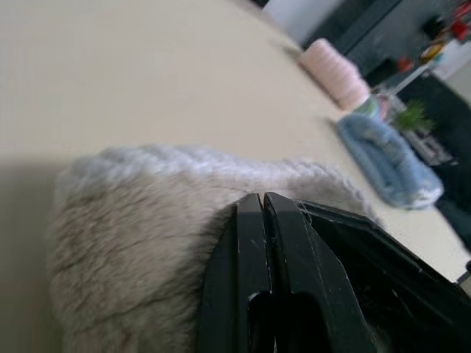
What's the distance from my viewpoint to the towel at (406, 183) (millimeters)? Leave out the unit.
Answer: 347
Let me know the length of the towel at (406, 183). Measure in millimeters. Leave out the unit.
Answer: 156
